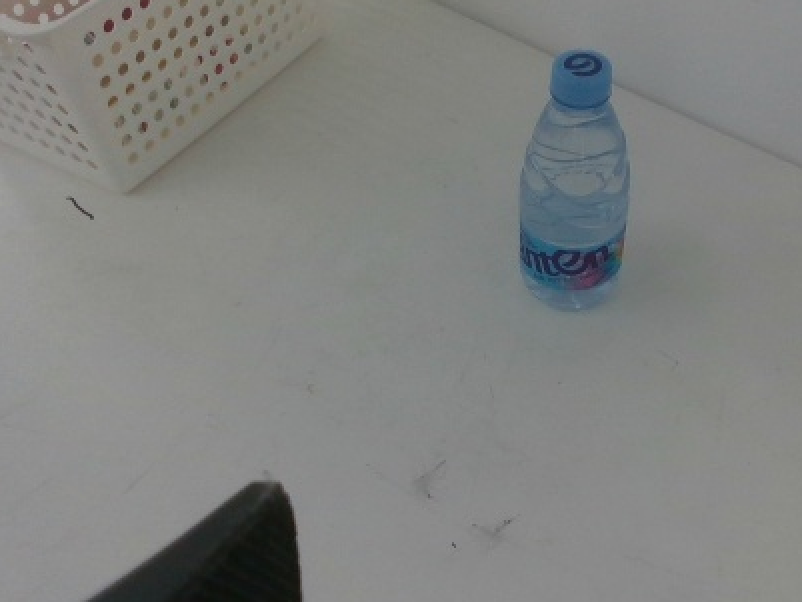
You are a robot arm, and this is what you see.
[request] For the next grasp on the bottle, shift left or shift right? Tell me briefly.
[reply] right
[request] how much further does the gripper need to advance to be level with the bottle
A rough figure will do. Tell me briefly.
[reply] 39 centimeters more.
